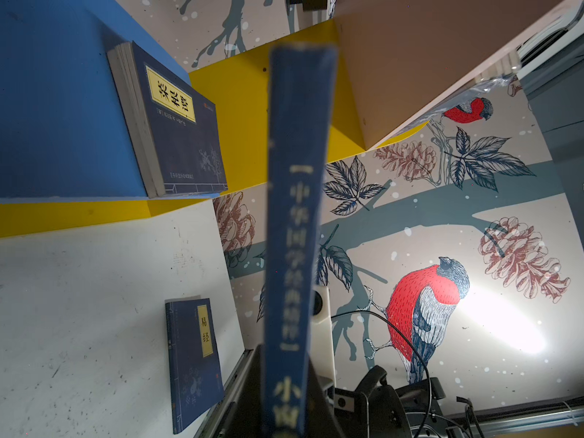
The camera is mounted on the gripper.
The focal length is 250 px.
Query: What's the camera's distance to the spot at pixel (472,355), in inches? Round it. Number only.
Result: 28
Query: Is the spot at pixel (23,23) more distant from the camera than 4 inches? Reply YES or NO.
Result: YES
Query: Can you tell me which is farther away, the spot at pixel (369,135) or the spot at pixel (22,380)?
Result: spot at pixel (369,135)
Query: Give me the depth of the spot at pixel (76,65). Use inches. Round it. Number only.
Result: 7
